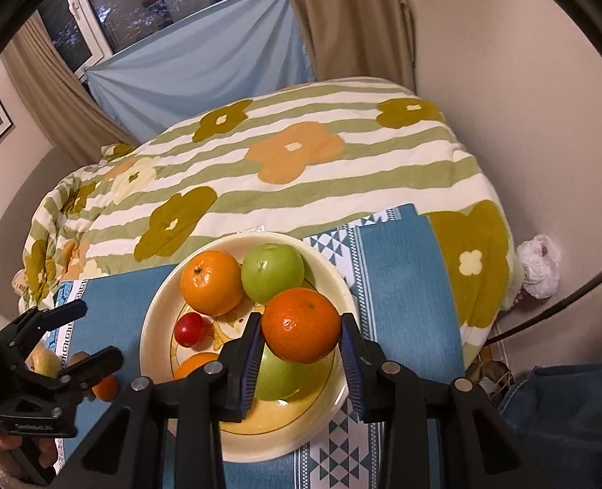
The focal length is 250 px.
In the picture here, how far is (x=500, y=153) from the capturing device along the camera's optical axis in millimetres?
540

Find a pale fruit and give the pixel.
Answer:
(46, 362)

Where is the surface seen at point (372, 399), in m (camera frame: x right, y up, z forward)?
(0.022, -0.046, 0.062)

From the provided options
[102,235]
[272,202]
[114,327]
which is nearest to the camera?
[114,327]

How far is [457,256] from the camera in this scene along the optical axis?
0.379m

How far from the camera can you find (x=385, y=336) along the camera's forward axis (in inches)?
7.11

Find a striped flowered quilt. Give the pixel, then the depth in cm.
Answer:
(299, 176), 61.5 cm

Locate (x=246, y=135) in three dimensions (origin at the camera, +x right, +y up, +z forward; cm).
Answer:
(-18.9, 38.1, 79.2)

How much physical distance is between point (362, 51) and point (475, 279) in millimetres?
1181

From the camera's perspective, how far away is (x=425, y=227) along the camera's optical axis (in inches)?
8.78

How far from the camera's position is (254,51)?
1.014m

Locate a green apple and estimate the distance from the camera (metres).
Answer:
[277,378], 0.140 metres

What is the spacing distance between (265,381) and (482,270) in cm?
40.7

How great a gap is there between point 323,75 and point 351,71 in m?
0.146

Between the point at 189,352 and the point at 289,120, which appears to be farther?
the point at 289,120

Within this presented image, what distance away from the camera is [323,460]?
0.442 ft

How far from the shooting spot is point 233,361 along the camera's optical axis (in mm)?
76

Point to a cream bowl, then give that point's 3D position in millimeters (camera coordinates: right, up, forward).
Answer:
(157,305), at (-144, -60, 214)

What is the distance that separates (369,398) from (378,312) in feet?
0.452

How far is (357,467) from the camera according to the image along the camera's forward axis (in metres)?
0.125
